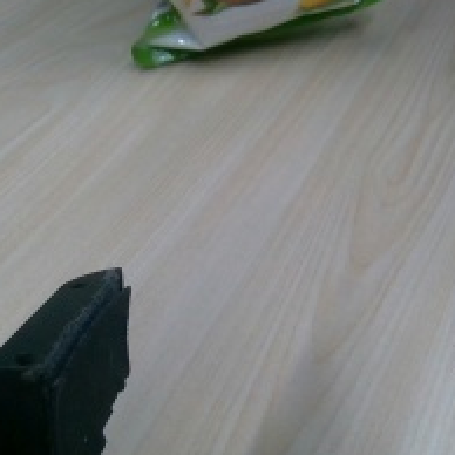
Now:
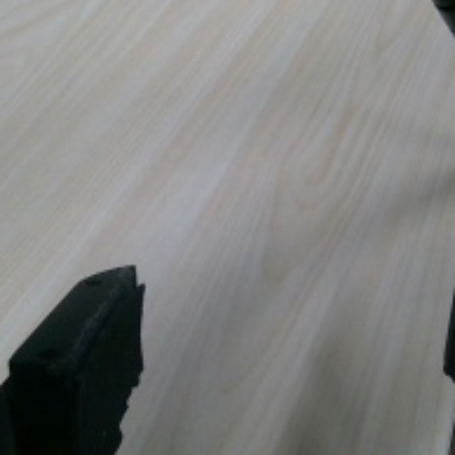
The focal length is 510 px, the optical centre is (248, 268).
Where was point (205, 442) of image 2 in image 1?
[301, 404]
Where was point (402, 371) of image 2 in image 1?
out of view
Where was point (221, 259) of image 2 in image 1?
[311, 244]
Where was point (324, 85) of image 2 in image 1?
[403, 94]
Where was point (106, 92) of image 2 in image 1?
[200, 83]
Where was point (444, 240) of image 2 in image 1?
out of view
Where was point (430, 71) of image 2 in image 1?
out of view
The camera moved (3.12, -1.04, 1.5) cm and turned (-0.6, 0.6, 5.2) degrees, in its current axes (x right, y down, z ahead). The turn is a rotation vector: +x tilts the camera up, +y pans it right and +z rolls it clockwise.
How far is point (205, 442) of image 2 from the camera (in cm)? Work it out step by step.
In image 1: (301, 404)
Lens distortion: small
Corrected for the turn = (301, 404) rotated by (0.6, -0.6, -5.2) degrees = (307, 393)
Disparity in x = 307 - 205 = 102 px
Pixels from centre = 307 - 248 = 59 px
Depth = (focal length * move right - pixels from centre * move ahead) / disparity = (510 * 3.12 - 59 * 1.5) / 102 = (1591.2 - 88.5) / 102 = 1502.7 / 102 = 14.7 cm
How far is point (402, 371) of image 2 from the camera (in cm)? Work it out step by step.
In image 1: out of view, so can't triangulate
Depth: about 15.9 cm
